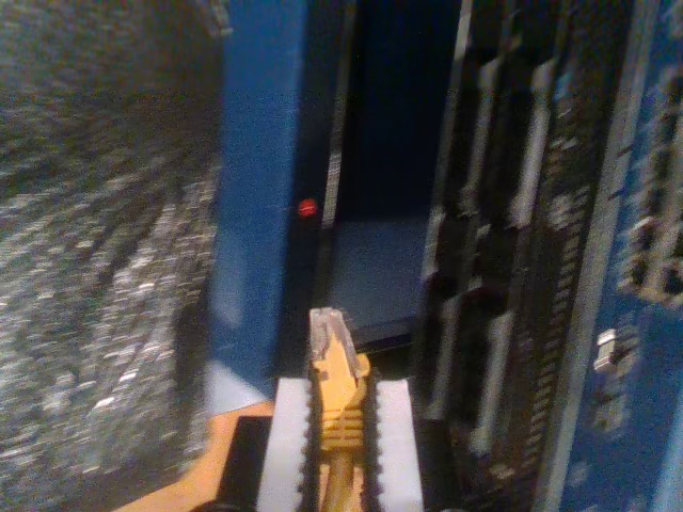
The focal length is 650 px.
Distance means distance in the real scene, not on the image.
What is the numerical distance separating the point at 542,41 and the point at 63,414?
0.29 m

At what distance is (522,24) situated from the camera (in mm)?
277

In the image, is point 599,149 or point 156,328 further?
point 156,328

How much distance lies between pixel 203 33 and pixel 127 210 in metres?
0.10

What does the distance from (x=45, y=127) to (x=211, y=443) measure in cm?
22.1

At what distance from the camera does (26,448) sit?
322mm

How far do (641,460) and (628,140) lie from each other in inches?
5.32

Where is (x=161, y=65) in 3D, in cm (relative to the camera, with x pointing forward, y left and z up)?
(31.9, 9.1, 9.2)

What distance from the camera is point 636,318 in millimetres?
268

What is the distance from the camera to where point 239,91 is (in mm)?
357

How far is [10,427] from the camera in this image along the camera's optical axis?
315mm

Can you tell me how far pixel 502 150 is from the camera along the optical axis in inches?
11.31

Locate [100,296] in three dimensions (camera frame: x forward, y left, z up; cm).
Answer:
(32.8, 12.5, -2.1)

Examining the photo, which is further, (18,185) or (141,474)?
(141,474)

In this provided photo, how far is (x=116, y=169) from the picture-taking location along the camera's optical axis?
31.8 cm

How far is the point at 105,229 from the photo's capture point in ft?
1.05

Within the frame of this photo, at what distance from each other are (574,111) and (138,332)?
24.1 cm

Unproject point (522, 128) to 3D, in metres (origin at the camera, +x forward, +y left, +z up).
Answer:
(0.279, -0.074, 0.054)

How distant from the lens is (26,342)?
12.21 inches

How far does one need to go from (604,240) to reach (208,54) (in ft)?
0.69

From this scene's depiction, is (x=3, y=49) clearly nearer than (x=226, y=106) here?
Yes
